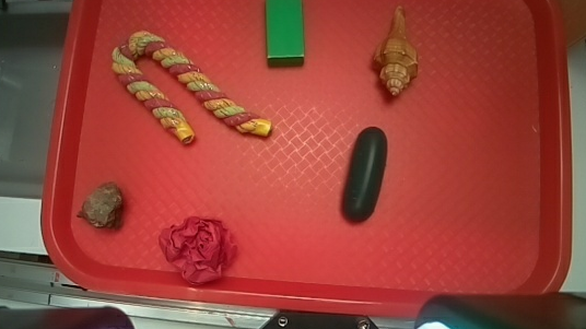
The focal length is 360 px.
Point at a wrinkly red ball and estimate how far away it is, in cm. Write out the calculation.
Location: (198, 249)
Edges: (184, 220), (214, 280)
Span in pixels = sqrt((214 - 184)^2 + (280 - 220)^2) = 67 px
True span ≈ 4.9 cm
Depth = focal length * true span / span in pixels = 360 * 4.9 / 67 = 26.3 cm
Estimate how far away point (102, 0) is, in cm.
31.3
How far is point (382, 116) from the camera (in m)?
0.297
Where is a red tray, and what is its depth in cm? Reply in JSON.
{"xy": [480, 97], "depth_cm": 29.7}
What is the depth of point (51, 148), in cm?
29.3
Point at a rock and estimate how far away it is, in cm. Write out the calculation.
Location: (102, 206)
Edges: (92, 226), (119, 189)
Span in pixels = sqrt((119 - 92)^2 + (226 - 189)^2) = 46 px
True span ≈ 3.5 cm
Depth = focal length * true span / span in pixels = 360 * 3.5 / 46 = 27.4 cm
